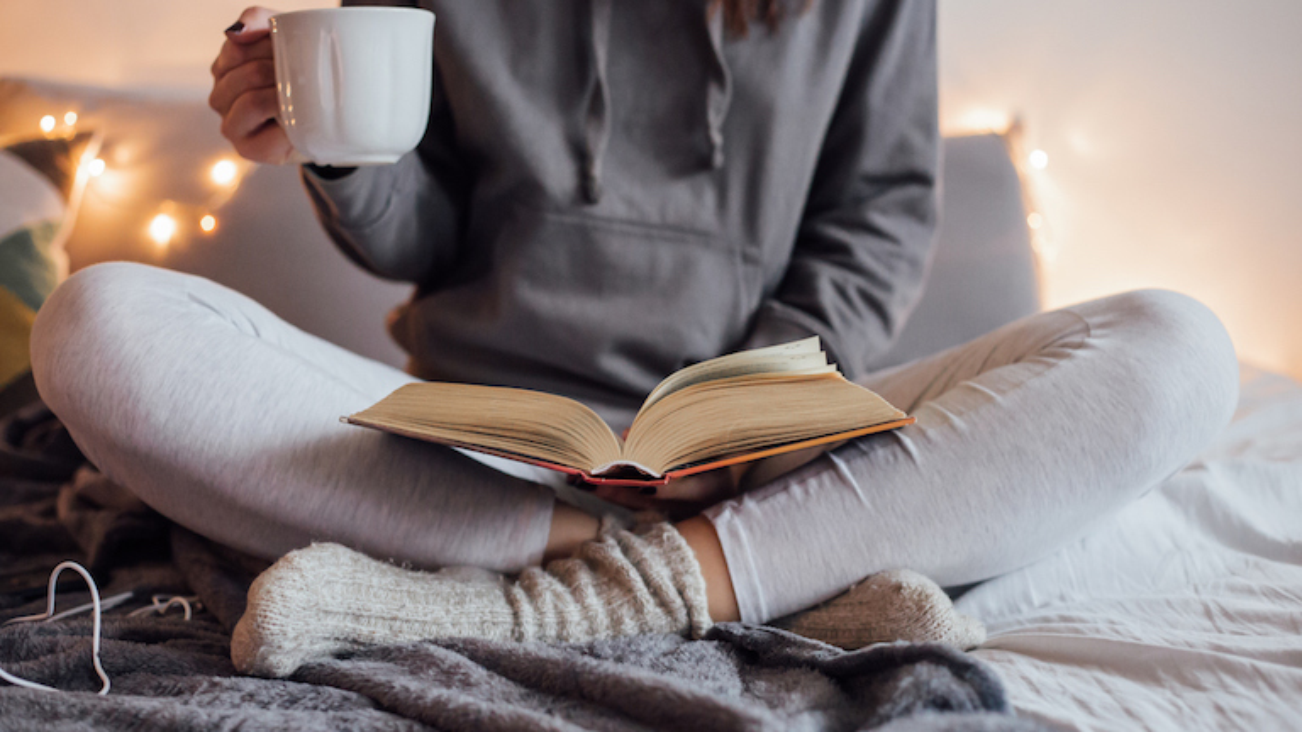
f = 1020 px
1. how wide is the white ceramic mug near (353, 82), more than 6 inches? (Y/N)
N
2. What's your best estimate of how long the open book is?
approximately 11.0 inches
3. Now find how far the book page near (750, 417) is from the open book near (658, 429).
approximately 1.8 inches
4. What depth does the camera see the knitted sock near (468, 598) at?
approximately 20.6 inches
